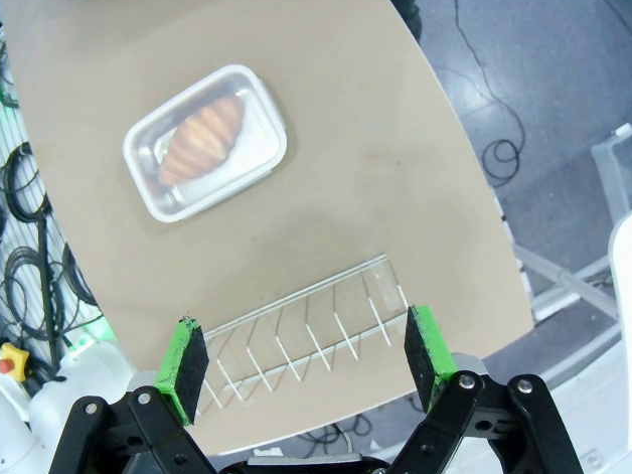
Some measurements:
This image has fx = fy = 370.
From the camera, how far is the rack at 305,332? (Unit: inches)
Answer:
18.9 in or so.
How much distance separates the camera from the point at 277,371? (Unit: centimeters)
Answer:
48.9 cm from the camera.
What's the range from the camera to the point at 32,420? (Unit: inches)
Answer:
Roughly 21.1 in from the viewpoint.
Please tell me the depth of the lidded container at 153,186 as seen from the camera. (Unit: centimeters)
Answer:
It's roughly 48.8 cm from the lens.
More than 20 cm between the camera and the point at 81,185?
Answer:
Yes
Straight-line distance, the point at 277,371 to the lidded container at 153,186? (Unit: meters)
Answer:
My estimate is 0.318 m.
